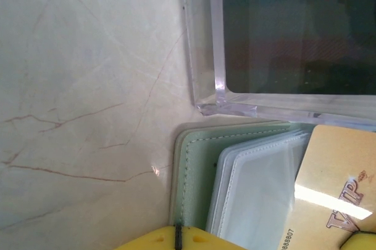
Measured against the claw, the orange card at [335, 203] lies right.
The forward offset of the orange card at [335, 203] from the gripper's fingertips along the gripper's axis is 2cm.
